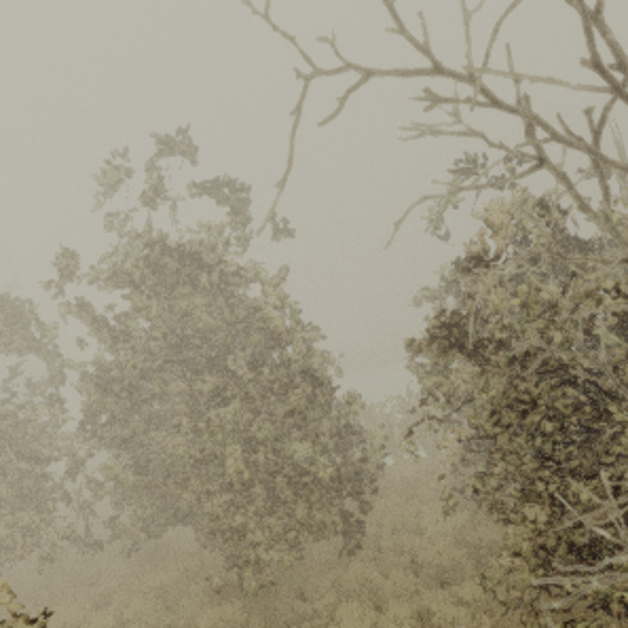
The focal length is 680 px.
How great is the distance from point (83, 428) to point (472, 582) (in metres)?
6.63

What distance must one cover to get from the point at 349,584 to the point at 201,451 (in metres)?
2.90

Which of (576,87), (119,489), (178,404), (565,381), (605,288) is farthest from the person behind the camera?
(119,489)

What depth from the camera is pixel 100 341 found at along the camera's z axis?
10.5m

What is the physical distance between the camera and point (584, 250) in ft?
26.1

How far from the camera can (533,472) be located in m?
6.23

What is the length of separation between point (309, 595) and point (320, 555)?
2.16 meters

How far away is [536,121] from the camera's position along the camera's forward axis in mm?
3640

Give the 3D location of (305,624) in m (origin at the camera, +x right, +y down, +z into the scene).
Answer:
(-0.12, 4.40, 8.97)

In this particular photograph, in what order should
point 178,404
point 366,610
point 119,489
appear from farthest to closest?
point 119,489
point 178,404
point 366,610

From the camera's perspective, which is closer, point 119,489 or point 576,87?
point 576,87

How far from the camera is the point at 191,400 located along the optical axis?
9994 mm

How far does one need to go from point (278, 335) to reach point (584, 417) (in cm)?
450

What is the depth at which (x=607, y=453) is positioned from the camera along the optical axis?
20.0 ft

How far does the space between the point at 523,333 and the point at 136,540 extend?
8.70 m

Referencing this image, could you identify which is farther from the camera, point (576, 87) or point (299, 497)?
point (299, 497)

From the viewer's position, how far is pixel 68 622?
1022cm

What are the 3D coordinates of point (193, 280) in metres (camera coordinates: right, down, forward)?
(-1.73, -0.41, 9.70)

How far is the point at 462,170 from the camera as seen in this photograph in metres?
8.76

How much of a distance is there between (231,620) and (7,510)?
5.24 meters

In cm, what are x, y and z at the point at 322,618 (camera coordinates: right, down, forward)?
(12, 427, 890)

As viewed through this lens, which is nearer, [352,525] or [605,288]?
[605,288]
